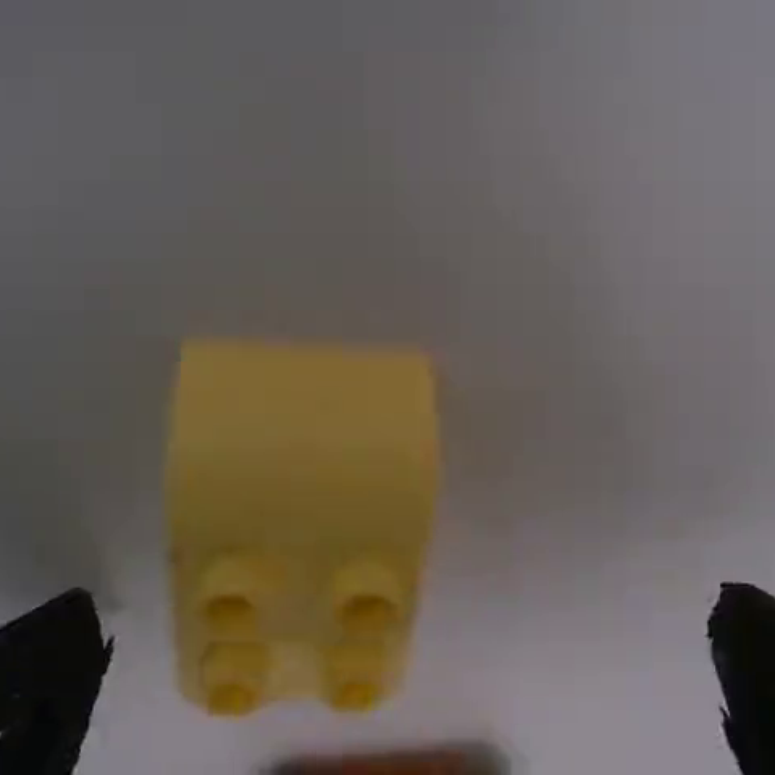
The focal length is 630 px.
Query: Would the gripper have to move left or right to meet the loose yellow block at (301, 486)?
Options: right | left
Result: left
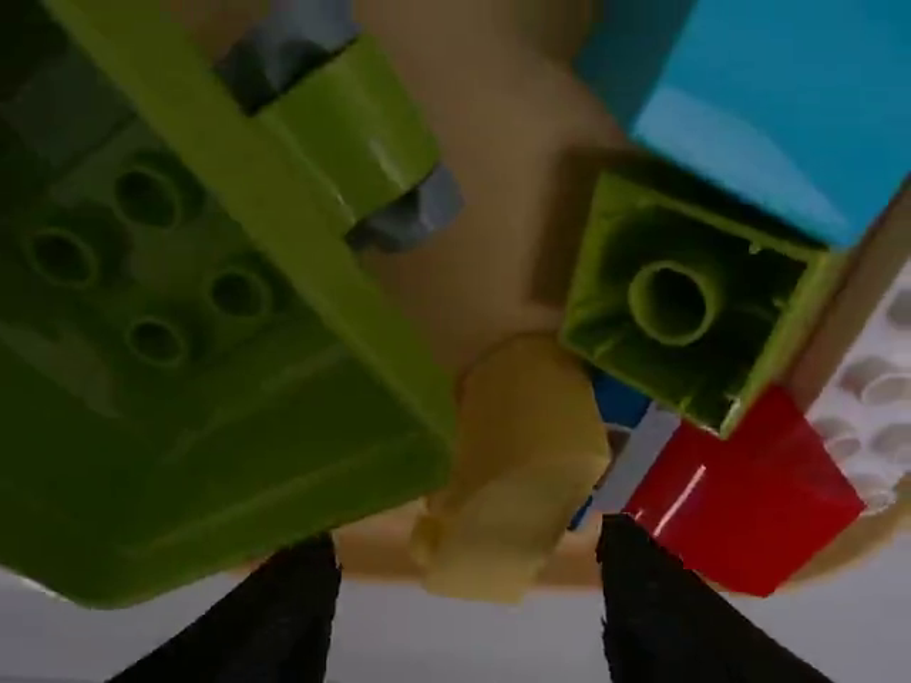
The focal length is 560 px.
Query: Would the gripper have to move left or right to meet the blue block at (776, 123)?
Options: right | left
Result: right
